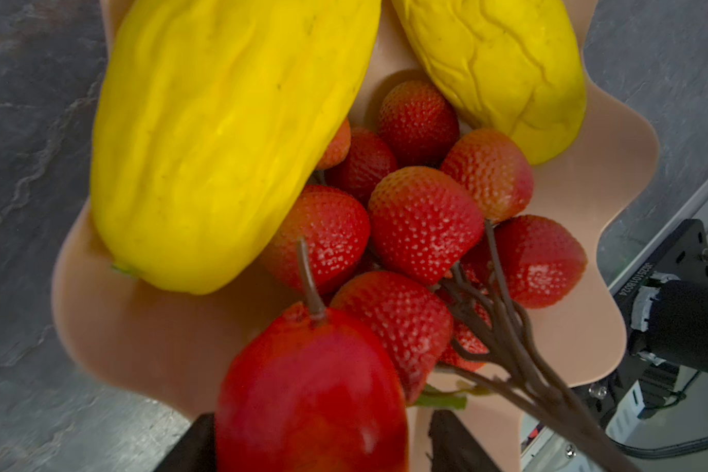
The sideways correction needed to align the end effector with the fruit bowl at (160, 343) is 5cm left.
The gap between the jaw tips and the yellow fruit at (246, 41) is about 9cm.
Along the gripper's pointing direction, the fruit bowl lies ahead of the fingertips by 2cm.
